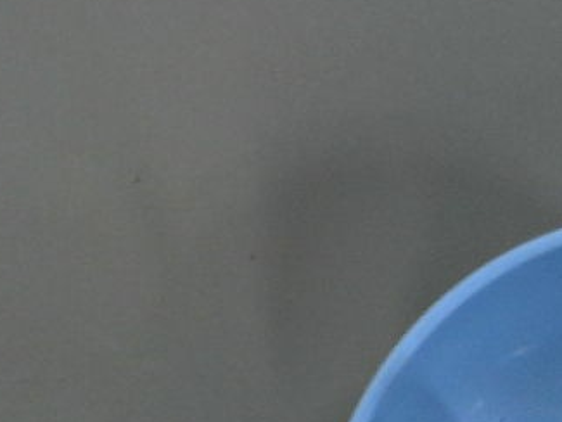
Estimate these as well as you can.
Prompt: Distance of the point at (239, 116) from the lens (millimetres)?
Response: Roughly 204 mm.

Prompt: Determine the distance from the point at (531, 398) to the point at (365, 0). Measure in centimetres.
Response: Estimated: 10.7 cm.

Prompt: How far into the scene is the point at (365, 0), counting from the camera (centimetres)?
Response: It's 20.7 cm away.

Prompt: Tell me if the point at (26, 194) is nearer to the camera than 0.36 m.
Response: Yes.

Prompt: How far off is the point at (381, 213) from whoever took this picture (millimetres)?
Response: Around 204 mm.

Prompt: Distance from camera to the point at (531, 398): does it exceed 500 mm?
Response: No.

